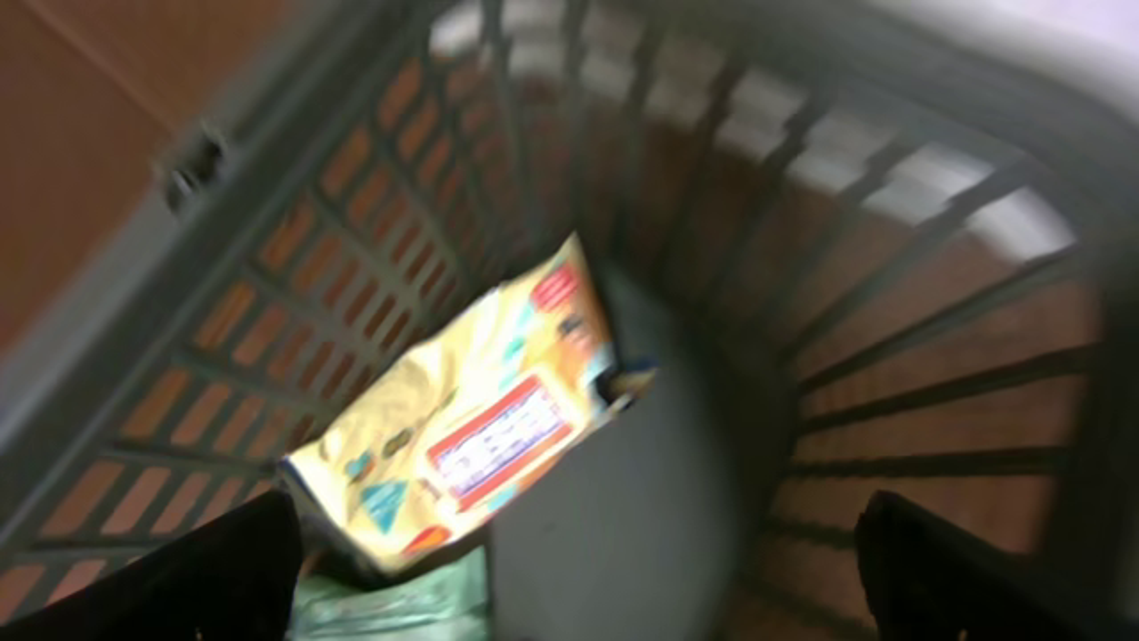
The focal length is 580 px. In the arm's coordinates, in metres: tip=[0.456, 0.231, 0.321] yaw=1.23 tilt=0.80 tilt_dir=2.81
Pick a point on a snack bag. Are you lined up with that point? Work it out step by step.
Snack bag: at (484, 401)
Where the gripper would land, going straight down: (573, 527)
Offset right in the picture ≈ -0.052 m
Offset up in the picture ≈ 0.070 m
Picture right, in the arm's axes = (cos(yaw), sin(yaw)) = (cos(1.23), sin(1.23)) = (0.334, 0.942)
Picture up, in the arm's axes = (-sin(yaw), cos(yaw)) = (-0.942, 0.334)
Move = offset right × picture right + offset up × picture up = -0.052 × (0.334, 0.942) + 0.070 × (-0.942, 0.334) = (-0.083, -0.026) m
New position = tip + move = (0.456, 0.231) + (-0.083, -0.026) = (0.373, 0.205) m
Length of the move = √((-0.083)² + (-0.026)²) = 0.087 m
Lined up (within 0.02 m)? 0.087 ≥ 0.02, so no
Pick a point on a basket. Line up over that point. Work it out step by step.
Basket: at (856, 193)
Where the gripper would land, going straight down: (573, 527)
Offset right in the picture ≈ 0.125 m
Offset up in the picture ≈ 0.140 m
Picture right, in the arm's axes = (cos(yaw), sin(yaw)) = (cos(1.23), sin(1.23)) = (0.334, 0.942)
Picture up, in the arm's axes = (-sin(yaw), cos(yaw)) = (-0.942, 0.334)
Move = offset right × picture right + offset up × picture up = 0.125 × (0.334, 0.942) + 0.140 × (-0.942, 0.334) = (-0.090, 0.165) m
New position = tip + move = (0.456, 0.231) + (-0.090, 0.165) = (0.366, 0.396) m
Length of the move = √((-0.090)² + 0.165²) = 0.188 m
Lined up to begin with (within 0.02 m)? 0.188 ≥ 0.02, so no
